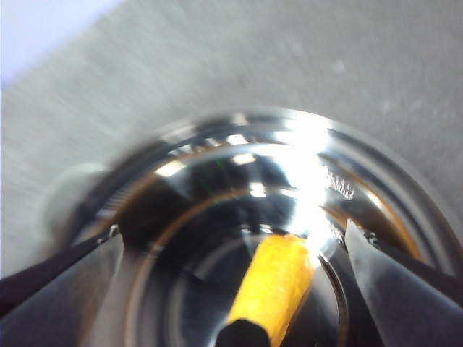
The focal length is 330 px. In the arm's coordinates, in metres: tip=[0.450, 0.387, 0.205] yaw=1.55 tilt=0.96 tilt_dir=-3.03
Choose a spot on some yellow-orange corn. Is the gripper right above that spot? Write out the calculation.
Yellow-orange corn: at (274, 282)
Going straight down, the gripper lands at: (260, 290)
Gap right in the image ≈ 0.009 m
Gap up in the image ≈ 0.004 m
Image right, in the arm's axes = (cos(yaw), sin(yaw)) = (cos(1.55), sin(1.55)) = (0.021, 1.000)
Image up, in the arm's axes = (-sin(yaw), cos(yaw)) = (-1.000, 0.021)
Move = gap right × image right + gap up × image up = 0.009 × (0.021, 1.000) + 0.004 × (-1.000, 0.021) = (-0.004, 0.009) m
Target = tip + move = (0.450, 0.387) + (-0.004, 0.009) = (0.446, 0.396) m
Length of the move = √((-0.004)² + 0.009²) = 0.010 m
Lined up (within 0.02 m)? 0.010 < 0.02, so yes
